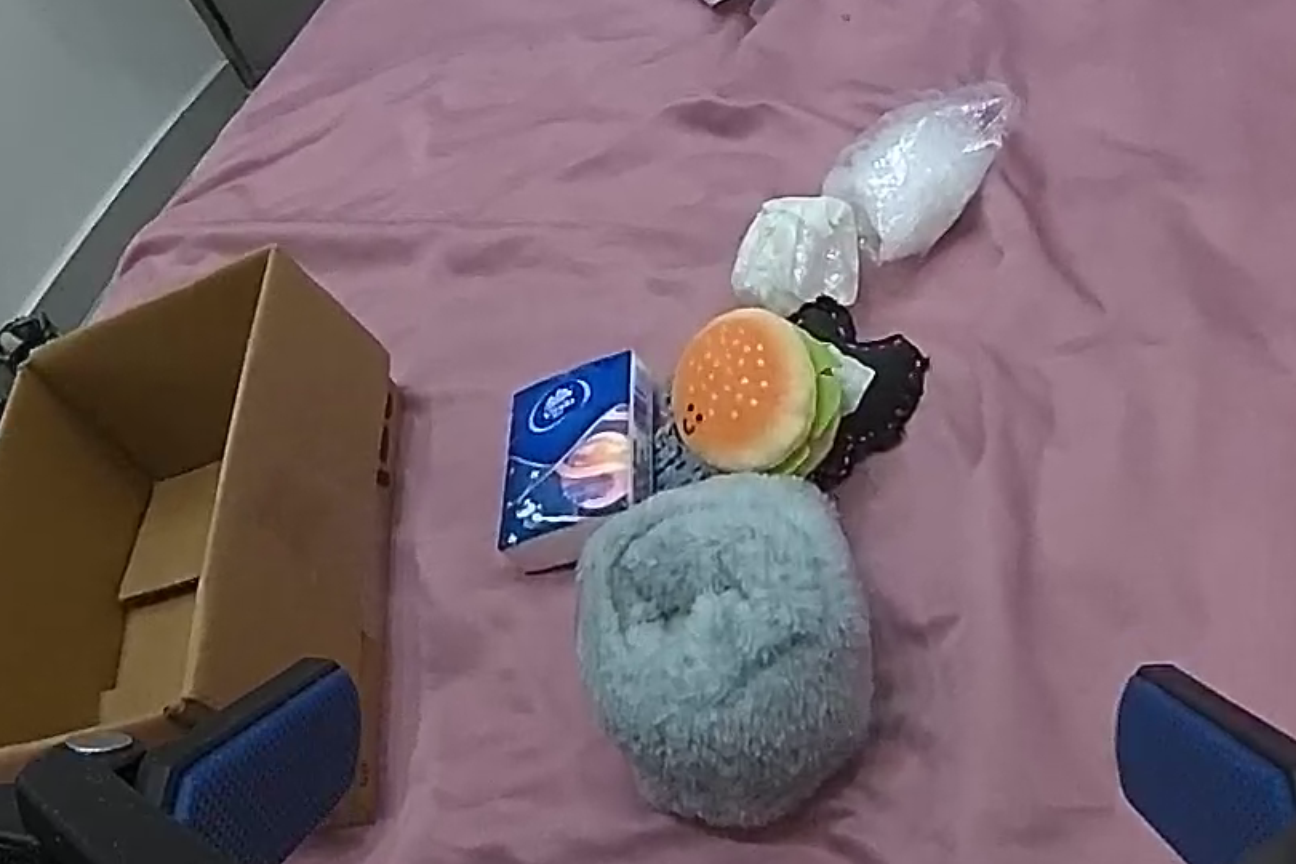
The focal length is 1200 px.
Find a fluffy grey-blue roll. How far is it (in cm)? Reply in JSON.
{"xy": [727, 645], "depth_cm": 29.7}
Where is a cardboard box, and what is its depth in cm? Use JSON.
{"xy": [176, 530], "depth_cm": 50.5}
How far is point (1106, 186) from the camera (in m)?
0.439
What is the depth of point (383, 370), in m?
0.483
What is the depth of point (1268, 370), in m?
0.369
